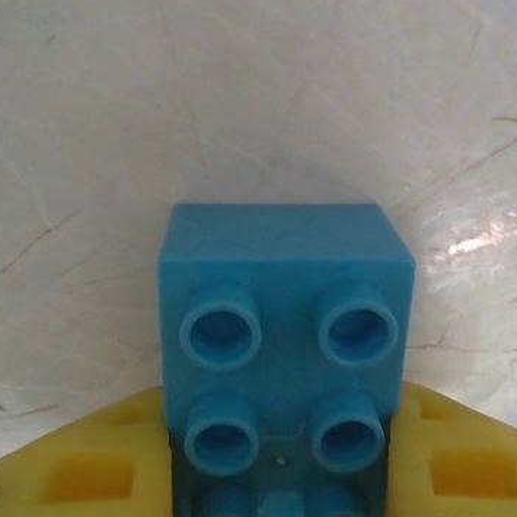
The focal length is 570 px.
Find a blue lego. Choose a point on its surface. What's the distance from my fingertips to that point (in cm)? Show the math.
Where the fingertips would meet: at (278, 423), depth ~ 9.3 cm
Blue lego: at (287, 299), depth ~ 7.0 cm
Forward = object depth - fingertip depth = 7.0 - 9.3 = -2.3 cm
Right of the fingertips ~ 0.1 cm
Down from the fingertips ~ -2.4 cm
Total distance = sqrt(forward**2 + right**2 + down**2) = sqrt((-2.3)**2 + 0.1**2 + (-2.4)**2) = 3.3 cm
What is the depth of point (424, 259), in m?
0.091
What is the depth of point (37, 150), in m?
0.081
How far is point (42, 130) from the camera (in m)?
0.080
